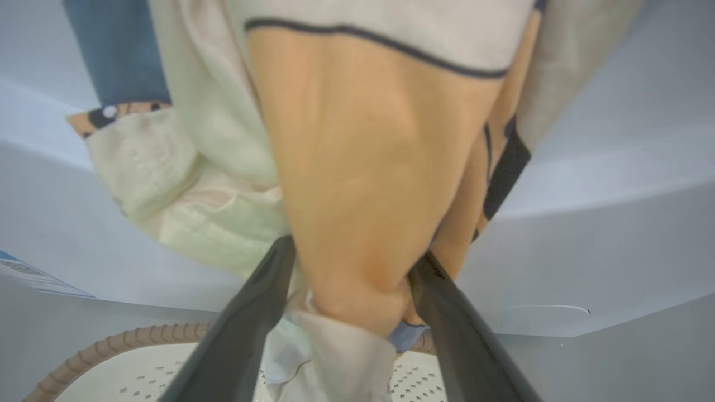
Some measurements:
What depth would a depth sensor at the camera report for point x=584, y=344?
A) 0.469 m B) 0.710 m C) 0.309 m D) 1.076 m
C
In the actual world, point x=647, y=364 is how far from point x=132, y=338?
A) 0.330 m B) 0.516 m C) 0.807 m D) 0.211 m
B
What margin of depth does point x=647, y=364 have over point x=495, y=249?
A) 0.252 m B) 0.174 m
B
